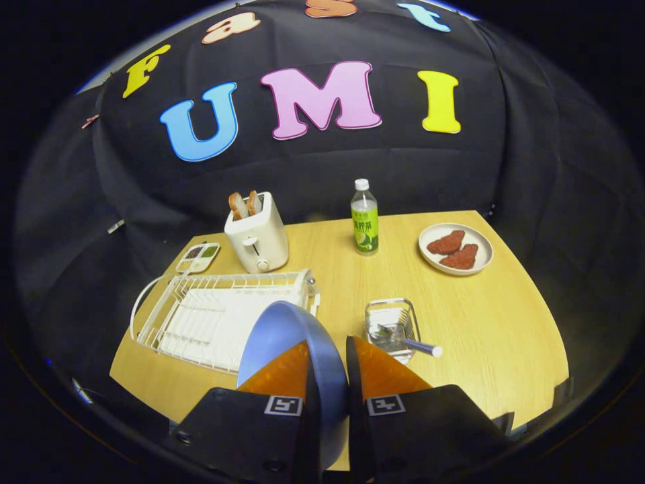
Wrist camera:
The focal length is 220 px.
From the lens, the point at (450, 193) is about 28.5 inches away.
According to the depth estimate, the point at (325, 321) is 15.9 inches from the camera.
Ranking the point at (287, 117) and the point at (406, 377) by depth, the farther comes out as the point at (287, 117).
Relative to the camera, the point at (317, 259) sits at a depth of 22.6 inches.
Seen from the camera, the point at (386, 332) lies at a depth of 13.2 inches.
